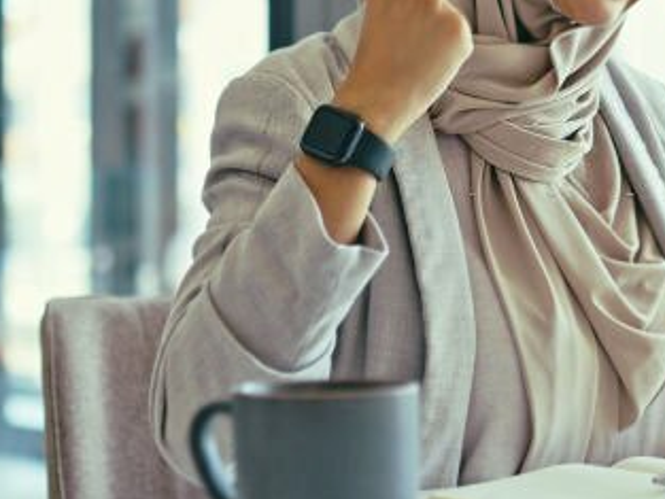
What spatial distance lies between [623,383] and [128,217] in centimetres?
106

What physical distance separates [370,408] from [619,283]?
0.77 meters

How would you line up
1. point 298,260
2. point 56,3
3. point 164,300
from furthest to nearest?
1. point 56,3
2. point 164,300
3. point 298,260

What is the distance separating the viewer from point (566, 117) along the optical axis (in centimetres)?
162

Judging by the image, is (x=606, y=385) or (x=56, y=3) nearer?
(x=606, y=385)

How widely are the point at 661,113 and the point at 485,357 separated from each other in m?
0.38

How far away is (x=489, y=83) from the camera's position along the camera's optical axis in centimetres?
158

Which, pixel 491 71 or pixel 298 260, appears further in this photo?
pixel 491 71

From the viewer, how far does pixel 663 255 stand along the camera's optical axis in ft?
5.34

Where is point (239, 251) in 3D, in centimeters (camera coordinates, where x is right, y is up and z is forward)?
(-6, 0, 130)

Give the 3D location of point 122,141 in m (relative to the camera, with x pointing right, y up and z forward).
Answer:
(-0.27, 0.14, 2.45)

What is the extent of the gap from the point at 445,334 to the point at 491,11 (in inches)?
13.1

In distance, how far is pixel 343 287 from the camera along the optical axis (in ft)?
4.16

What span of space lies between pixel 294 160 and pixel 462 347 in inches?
9.4

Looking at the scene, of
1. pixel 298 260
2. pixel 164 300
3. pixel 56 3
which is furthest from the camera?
pixel 56 3

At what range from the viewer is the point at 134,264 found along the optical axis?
97.5 inches

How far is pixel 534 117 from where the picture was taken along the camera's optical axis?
1.58 meters

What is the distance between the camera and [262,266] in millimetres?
1280

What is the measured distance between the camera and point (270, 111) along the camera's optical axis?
1488 mm

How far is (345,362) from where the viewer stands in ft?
5.00

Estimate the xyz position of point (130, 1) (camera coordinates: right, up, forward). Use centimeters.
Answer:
(-26, 32, 244)

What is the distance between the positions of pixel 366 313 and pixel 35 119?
102 centimetres

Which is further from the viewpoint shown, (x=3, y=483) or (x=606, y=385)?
(x=3, y=483)
